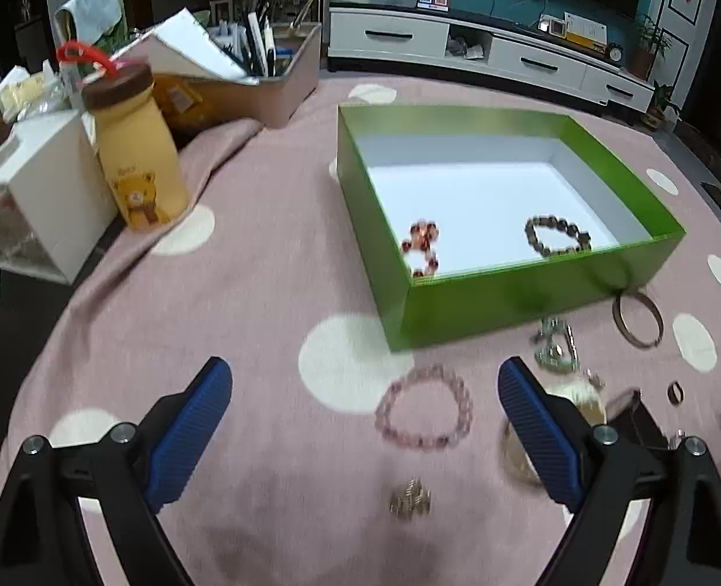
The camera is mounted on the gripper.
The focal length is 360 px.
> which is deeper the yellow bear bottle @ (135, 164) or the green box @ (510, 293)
Comparing the yellow bear bottle @ (135, 164) with the green box @ (510, 293), the object at greater depth is the yellow bear bottle.
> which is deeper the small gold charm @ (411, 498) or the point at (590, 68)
Comparing the small gold charm @ (411, 498) with the point at (590, 68), the object at greater depth is the point at (590, 68).
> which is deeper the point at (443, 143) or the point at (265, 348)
Comparing the point at (443, 143) with the point at (265, 348), the object at greater depth is the point at (443, 143).
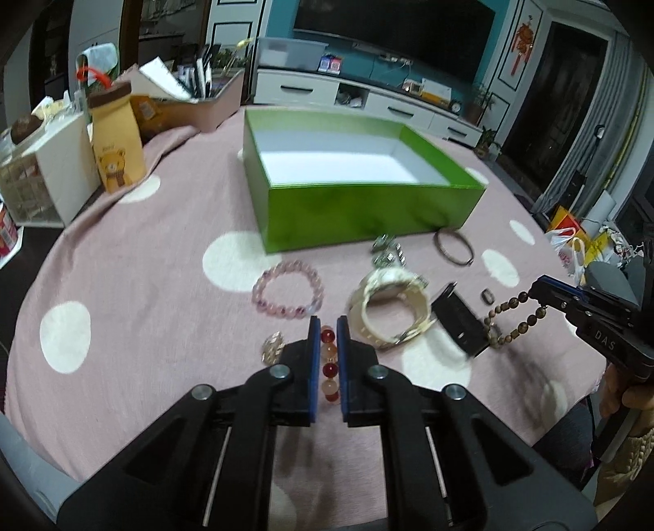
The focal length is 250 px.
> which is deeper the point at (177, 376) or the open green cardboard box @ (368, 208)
Comparing the point at (177, 376) with the open green cardboard box @ (368, 208), the object at greater depth is the open green cardboard box @ (368, 208).
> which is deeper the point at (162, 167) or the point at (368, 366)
Comparing the point at (162, 167) with the point at (368, 366), the object at greater depth is the point at (162, 167).
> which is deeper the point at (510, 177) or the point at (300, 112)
Comparing the point at (510, 177) with the point at (300, 112), the object at greater depth is the point at (510, 177).
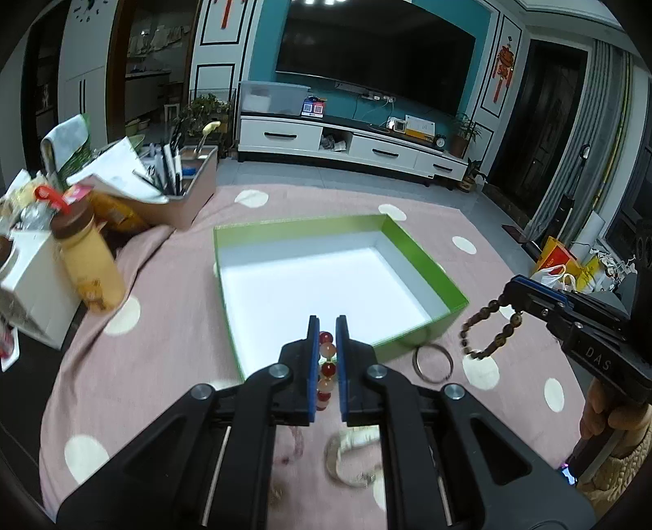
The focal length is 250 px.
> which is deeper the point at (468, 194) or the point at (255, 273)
Comparing the point at (468, 194) with the point at (255, 273), the object at greater depth is the point at (468, 194).
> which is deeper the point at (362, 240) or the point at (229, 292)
Comparing the point at (362, 240) with the point at (229, 292), the object at greater depth is the point at (362, 240).
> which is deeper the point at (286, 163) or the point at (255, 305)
Comparing the point at (286, 163) with the point at (255, 305), the object at greater depth is the point at (286, 163).
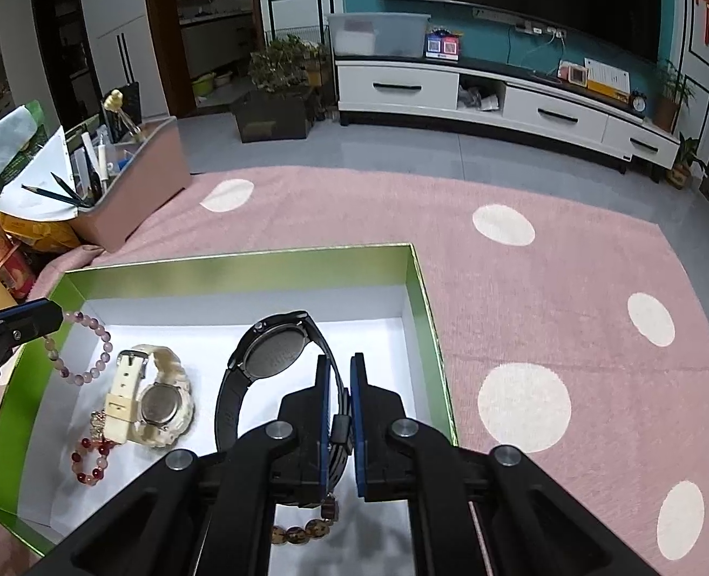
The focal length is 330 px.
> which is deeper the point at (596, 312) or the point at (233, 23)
Comparing the point at (596, 312) with the point at (233, 23), the object at greater depth is the point at (233, 23).
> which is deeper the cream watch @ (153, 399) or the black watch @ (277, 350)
Comparing the cream watch @ (153, 399) with the black watch @ (277, 350), the object at greater depth is the cream watch.
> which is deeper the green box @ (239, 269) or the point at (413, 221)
Comparing the green box @ (239, 269) with the point at (413, 221), the object at greater depth is the point at (413, 221).
